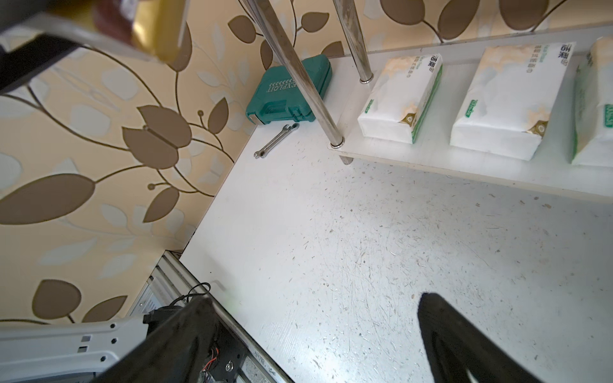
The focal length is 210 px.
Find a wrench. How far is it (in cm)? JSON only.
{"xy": [288, 129], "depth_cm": 59.9}
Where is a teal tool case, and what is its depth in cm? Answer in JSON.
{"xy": [277, 102], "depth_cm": 60.8}
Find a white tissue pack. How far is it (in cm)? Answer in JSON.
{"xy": [505, 110], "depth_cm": 25.2}
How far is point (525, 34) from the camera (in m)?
0.423
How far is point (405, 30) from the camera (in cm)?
51.4
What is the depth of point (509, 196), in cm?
31.5
